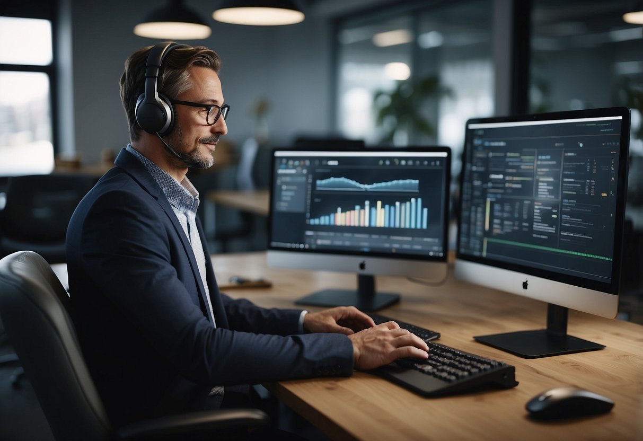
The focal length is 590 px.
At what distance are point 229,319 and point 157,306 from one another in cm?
45

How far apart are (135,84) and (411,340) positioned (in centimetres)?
85

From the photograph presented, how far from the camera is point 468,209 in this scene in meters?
1.60

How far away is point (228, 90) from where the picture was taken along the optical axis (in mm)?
6770

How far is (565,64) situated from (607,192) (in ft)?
9.75

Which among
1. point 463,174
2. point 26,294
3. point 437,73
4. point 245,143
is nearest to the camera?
point 26,294

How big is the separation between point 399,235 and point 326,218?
0.23 metres

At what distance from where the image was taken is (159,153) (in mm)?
1369

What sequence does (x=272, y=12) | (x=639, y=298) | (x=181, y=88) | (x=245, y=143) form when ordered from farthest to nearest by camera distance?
1. (x=245, y=143)
2. (x=639, y=298)
3. (x=272, y=12)
4. (x=181, y=88)

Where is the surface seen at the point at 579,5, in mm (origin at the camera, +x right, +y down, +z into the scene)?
(1658, -1380, 3805)

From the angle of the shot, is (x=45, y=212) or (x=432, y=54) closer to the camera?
(x=45, y=212)

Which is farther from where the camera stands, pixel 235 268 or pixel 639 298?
pixel 639 298

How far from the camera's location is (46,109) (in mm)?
6148

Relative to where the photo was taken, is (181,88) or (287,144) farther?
(287,144)

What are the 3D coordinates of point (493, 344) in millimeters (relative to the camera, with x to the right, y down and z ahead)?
(398, 287, 1368)

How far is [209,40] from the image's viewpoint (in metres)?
6.63

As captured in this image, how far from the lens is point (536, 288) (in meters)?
1.40

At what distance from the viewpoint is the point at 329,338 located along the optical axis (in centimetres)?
120

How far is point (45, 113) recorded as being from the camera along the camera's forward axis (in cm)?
614

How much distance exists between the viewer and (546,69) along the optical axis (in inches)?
157

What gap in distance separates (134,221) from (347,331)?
1.79 feet

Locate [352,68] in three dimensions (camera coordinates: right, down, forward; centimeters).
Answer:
(33, -165, 640)

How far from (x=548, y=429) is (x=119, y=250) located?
811 millimetres
